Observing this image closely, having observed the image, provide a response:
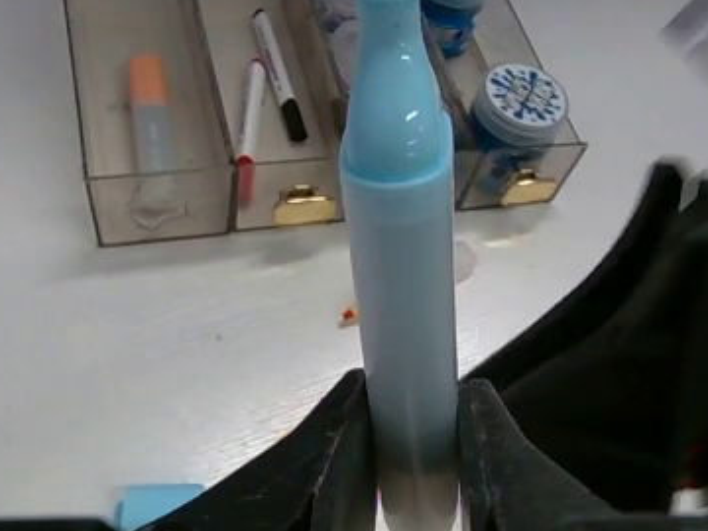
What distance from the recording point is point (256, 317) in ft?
1.552

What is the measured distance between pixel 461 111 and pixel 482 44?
0.497ft

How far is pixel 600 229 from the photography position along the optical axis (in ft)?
1.848

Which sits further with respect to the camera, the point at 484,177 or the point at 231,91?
the point at 231,91

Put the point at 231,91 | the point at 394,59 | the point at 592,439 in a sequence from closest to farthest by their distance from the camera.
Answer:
the point at 394,59 < the point at 592,439 < the point at 231,91

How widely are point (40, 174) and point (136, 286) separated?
0.325 ft

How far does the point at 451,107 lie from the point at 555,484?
0.461 m

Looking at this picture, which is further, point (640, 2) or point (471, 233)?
point (640, 2)

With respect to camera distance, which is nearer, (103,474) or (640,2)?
(103,474)

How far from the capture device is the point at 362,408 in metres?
0.121

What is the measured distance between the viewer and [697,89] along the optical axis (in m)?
0.677

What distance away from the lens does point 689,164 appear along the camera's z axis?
0.621 meters

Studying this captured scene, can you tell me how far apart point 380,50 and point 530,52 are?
0.512m

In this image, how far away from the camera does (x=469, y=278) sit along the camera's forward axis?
0.517 metres

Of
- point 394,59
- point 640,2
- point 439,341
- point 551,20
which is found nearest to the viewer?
point 394,59

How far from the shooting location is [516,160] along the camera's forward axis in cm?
51.4

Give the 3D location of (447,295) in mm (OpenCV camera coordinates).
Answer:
(14, 4, 110)

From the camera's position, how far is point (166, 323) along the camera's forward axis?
46.0cm

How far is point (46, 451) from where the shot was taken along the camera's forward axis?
41.0 centimetres

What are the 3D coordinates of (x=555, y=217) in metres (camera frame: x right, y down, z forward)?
(0.150, -0.036, 0.561)

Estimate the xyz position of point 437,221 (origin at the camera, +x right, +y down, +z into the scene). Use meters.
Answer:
(0.011, -0.006, 0.101)

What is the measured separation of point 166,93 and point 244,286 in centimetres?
15.2

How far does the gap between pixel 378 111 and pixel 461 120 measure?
0.440 m
